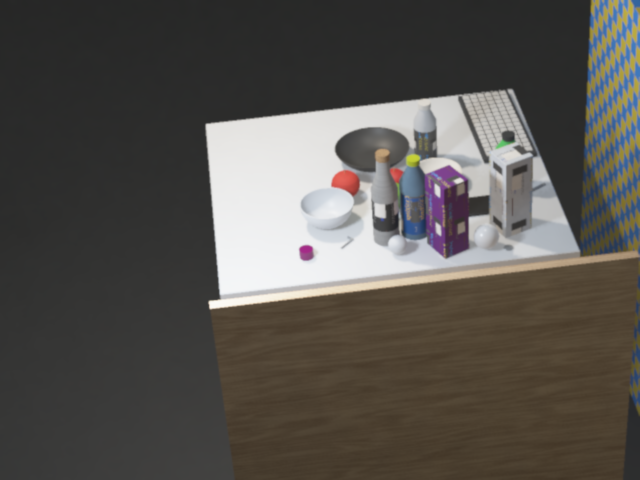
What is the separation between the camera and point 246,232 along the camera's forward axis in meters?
3.404

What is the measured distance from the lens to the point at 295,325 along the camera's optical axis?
2.813 m

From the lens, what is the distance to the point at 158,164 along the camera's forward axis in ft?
15.744

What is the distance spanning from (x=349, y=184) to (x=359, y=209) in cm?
6.2

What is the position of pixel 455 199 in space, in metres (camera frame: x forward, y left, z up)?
(3.194, -0.291, 0.087)

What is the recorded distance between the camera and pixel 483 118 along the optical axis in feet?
12.119

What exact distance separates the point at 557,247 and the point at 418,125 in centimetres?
46.8

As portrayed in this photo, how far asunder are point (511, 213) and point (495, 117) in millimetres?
477

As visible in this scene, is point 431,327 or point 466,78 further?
point 466,78

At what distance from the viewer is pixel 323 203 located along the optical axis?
344.2 centimetres

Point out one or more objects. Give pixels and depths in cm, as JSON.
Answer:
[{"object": "ball", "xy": [397, 244], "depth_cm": 327.0}, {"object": "bottle", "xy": [384, 201], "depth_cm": 325.1}]

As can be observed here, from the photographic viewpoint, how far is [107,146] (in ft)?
16.099

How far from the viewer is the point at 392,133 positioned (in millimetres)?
3635

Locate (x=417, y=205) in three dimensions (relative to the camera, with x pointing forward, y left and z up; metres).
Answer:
(3.279, -0.215, 0.076)

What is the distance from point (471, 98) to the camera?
3.774 metres

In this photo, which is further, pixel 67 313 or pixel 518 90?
pixel 518 90

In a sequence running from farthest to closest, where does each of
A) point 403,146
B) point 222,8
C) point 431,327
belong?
point 222,8 → point 403,146 → point 431,327

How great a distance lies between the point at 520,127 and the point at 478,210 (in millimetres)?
352
